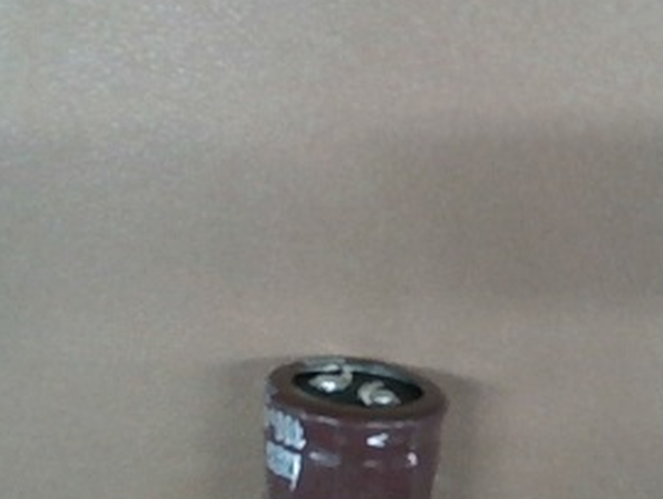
How far does the surface at x=546, y=216 sit from the surface at x=417, y=157 in centimetres? Answer: Around 2.4 centimeters.
How far does the surface at x=201, y=412 sit from the surface at x=155, y=436 in centimetres? Answer: Around 1.0 centimeters.
How far does the surface at x=304, y=319 sit from the surface at x=603, y=28 in centimetres? Answer: Around 7.1 centimeters.
